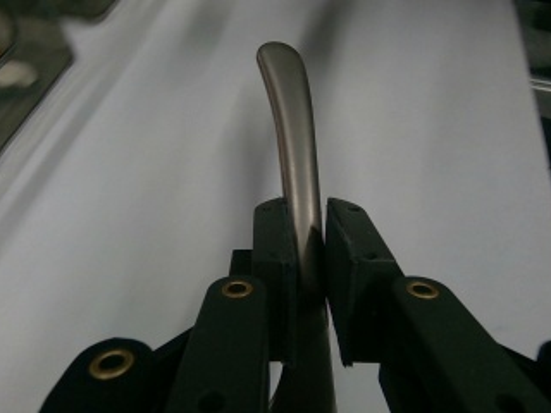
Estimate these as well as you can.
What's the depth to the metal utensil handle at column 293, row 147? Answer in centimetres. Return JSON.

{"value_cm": 10.7}

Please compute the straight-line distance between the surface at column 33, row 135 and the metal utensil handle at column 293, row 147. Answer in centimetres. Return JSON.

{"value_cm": 15.1}

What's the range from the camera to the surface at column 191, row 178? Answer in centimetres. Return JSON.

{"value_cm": 17.3}

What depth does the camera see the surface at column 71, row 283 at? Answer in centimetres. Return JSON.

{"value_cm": 14.6}

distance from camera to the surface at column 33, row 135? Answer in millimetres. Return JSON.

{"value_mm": 186}

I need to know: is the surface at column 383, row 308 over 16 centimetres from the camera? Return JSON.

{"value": false}

